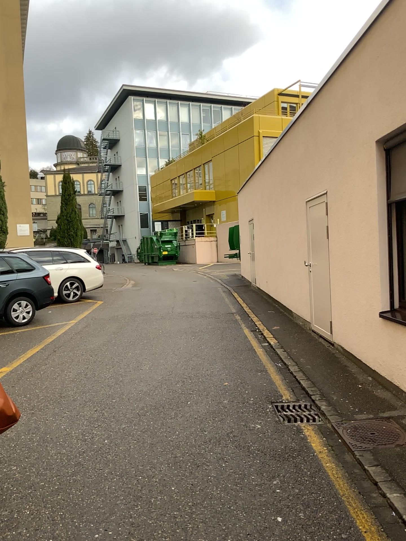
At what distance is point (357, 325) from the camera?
4.98m

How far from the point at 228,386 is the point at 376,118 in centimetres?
308

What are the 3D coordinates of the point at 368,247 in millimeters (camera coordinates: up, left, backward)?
(178, -1705, -4621)

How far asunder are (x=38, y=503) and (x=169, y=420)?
1.39 metres

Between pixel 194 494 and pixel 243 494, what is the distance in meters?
0.30

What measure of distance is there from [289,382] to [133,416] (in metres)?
1.76

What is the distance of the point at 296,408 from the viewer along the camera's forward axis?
164 inches

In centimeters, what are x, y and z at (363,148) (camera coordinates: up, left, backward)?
(121, -167, -464)

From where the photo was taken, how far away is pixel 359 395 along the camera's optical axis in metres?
4.33

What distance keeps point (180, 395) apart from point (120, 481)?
63.3 inches

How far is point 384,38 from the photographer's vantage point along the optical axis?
13.3 feet

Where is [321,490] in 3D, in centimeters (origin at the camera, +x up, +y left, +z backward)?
(-143, -75, -284)

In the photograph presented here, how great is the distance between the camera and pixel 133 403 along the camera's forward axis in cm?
432

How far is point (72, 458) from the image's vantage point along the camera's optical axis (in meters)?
3.27

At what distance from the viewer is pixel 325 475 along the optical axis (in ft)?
9.86

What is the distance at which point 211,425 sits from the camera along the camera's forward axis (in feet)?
12.6

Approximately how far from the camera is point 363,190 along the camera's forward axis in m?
4.65
